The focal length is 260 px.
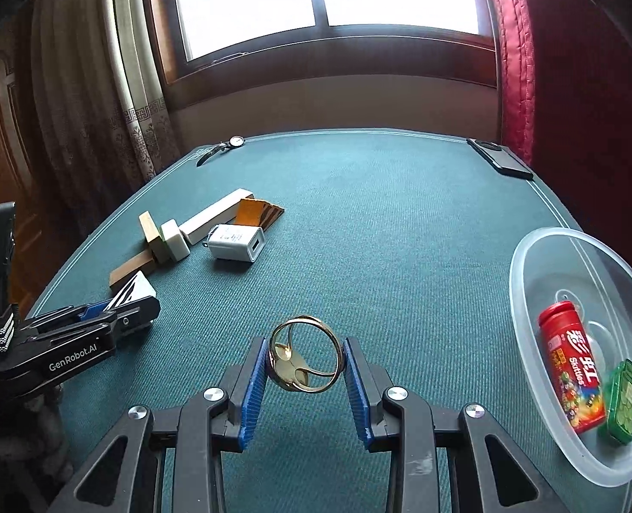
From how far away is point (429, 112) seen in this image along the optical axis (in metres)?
0.576

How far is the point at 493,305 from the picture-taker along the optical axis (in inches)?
6.37

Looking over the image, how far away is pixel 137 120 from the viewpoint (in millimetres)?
645

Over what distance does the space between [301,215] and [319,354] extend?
0.511 feet

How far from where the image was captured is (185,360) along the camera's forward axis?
0.158m

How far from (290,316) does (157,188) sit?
432mm

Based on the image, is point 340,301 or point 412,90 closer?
point 340,301

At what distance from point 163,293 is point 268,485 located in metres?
0.183

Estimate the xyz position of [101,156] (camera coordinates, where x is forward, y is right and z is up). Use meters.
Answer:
(0.676, -0.770, 0.385)

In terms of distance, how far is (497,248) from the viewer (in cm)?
20.5

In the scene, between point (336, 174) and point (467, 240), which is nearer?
point (467, 240)

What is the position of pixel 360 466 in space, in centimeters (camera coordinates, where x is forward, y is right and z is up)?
(10.1, 2.4, -10.5)

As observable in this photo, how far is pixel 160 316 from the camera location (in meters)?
0.190

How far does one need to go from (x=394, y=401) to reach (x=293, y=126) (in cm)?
76.5

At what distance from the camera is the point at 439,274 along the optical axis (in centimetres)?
19.1

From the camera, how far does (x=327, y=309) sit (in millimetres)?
179

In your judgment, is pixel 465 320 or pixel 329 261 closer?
pixel 465 320

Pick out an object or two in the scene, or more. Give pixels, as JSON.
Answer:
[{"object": "upright gold metal ring", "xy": [306, 353]}, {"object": "clear plastic bowl", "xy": [529, 274]}]
